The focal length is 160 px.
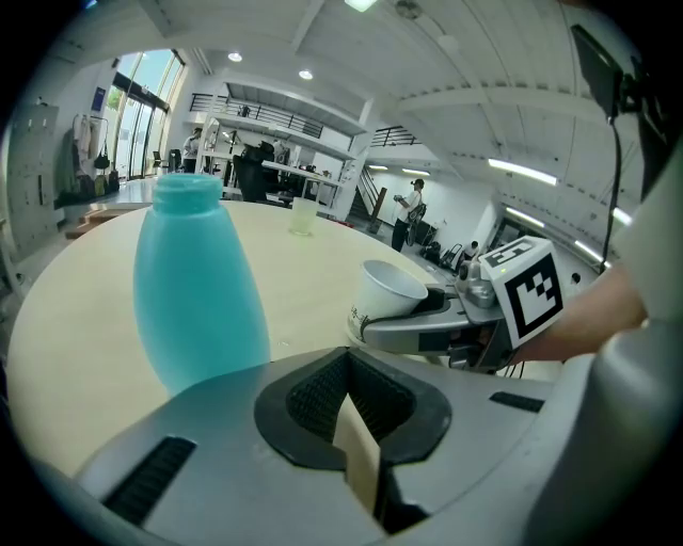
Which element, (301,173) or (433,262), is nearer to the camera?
(301,173)

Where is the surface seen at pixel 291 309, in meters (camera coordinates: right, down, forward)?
(-0.067, 0.050, 0.195)

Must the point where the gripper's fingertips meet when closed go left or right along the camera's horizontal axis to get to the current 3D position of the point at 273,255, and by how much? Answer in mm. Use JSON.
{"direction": "left", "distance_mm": 150}

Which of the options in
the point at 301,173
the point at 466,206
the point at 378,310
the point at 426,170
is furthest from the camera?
the point at 426,170

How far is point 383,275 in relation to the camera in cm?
19.7

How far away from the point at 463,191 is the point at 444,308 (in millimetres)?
5415

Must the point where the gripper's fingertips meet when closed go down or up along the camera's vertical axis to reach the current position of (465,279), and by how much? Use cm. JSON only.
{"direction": "up", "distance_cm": 4.3}

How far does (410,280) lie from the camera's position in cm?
18.0

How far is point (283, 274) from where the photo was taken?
25.8 cm

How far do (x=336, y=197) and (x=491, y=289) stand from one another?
2.671 meters

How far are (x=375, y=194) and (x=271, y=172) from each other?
3.662m

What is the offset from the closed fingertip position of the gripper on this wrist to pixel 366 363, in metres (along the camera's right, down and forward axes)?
(0.005, 0.001, -0.023)

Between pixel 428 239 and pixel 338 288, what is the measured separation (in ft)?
16.978

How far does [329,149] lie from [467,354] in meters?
2.418

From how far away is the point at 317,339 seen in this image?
0.168 meters

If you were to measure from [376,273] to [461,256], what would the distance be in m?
4.982

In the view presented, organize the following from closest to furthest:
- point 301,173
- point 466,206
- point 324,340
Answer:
point 324,340 → point 301,173 → point 466,206

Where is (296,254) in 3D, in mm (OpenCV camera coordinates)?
(-106, -36, 343)

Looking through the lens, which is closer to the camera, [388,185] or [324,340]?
[324,340]

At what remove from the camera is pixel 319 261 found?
0.345m

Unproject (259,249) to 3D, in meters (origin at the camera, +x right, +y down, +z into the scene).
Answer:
(-0.176, -0.045, 0.309)

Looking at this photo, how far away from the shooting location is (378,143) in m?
4.925

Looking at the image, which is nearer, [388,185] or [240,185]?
[240,185]

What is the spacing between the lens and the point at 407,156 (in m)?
4.115

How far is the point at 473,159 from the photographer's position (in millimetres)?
2642

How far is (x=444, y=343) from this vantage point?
12.1 centimetres

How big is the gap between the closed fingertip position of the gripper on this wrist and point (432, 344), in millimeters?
71
